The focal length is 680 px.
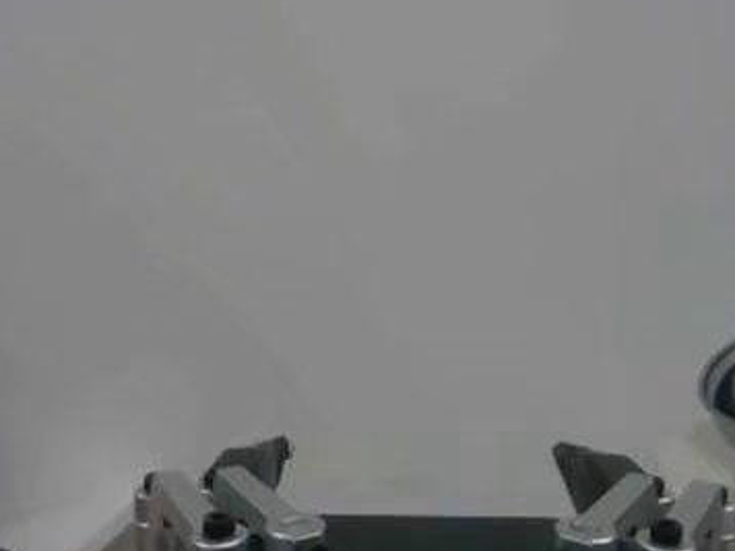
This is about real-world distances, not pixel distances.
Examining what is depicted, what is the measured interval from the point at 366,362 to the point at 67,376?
1.111 ft

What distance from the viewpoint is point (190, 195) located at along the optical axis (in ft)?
2.322

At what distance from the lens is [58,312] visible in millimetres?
753

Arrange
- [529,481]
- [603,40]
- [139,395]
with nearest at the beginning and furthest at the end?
[603,40]
[529,481]
[139,395]

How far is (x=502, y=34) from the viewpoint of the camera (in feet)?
2.046

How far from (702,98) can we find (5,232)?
72.2cm

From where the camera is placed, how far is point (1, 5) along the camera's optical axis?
0.730m

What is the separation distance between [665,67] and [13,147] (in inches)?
26.16

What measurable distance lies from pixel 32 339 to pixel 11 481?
0.561 ft

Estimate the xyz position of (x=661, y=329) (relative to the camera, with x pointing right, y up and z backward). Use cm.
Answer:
(27.6, -5.0, -62.3)

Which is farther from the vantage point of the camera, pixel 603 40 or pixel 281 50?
pixel 281 50

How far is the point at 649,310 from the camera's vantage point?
2.043ft

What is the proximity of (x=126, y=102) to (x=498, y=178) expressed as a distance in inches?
15.28

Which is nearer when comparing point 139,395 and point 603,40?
point 603,40

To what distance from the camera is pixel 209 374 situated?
28.52 inches

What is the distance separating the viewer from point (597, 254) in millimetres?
627

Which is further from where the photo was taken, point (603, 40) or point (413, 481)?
point (413, 481)

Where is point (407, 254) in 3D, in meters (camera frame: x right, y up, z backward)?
(0.040, 0.020, -0.666)

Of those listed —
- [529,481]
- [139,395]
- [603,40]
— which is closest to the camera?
[603,40]

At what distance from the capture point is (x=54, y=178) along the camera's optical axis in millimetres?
738

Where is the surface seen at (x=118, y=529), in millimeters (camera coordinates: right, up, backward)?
(-235, -240, -647)

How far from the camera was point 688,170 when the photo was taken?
600 millimetres

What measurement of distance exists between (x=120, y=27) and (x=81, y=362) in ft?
1.168
